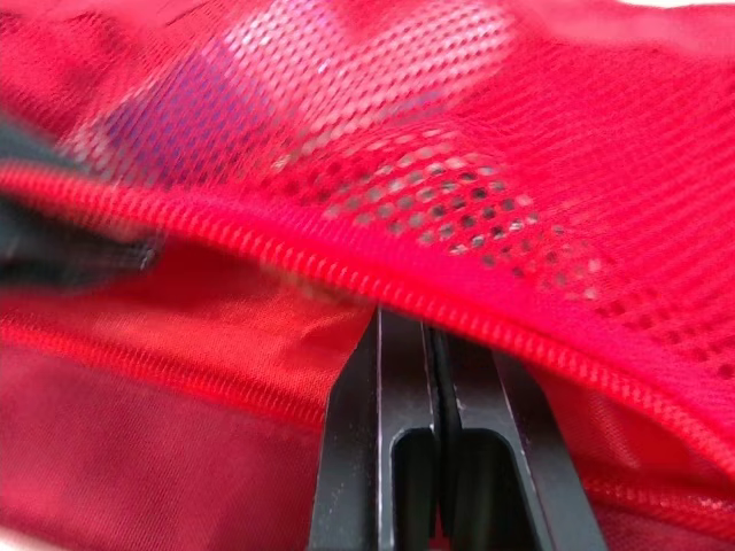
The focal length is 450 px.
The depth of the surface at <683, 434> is 6.3 centimeters.
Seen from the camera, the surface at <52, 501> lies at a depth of 8.4 centimeters.
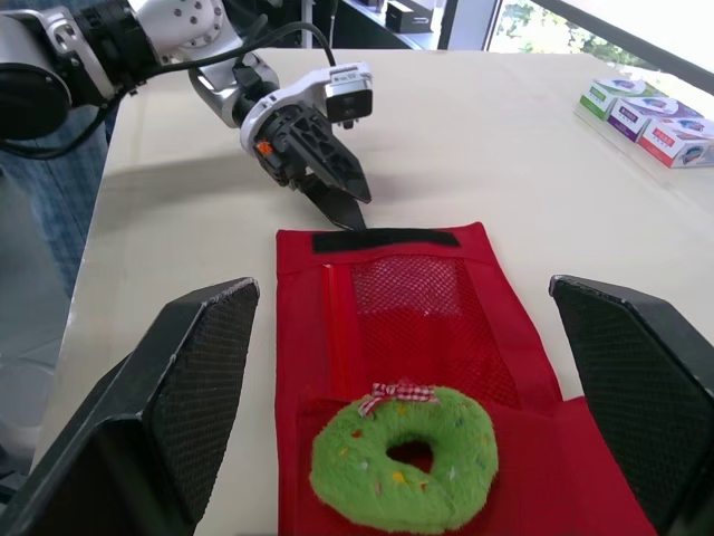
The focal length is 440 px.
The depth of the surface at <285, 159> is 35.0 centimeters.
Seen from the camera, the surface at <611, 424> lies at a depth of 7.9 centimeters.
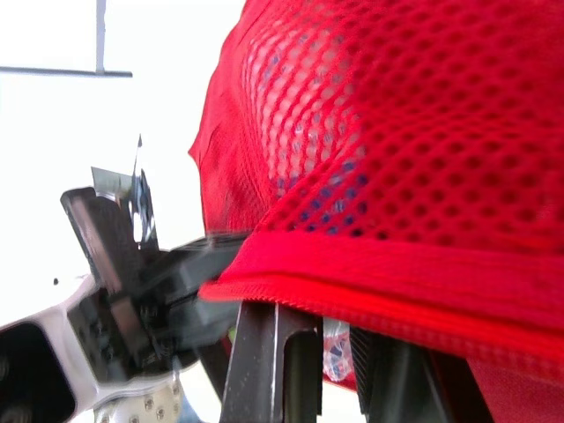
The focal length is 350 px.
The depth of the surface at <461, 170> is 7.1 centimeters.
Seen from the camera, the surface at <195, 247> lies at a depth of 12.0 centimeters.
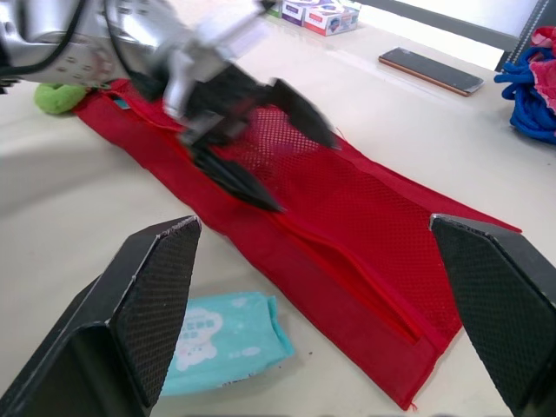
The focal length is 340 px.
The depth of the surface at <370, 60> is 56.5 centimeters.
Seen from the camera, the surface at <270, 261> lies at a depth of 25.6 centimeters.
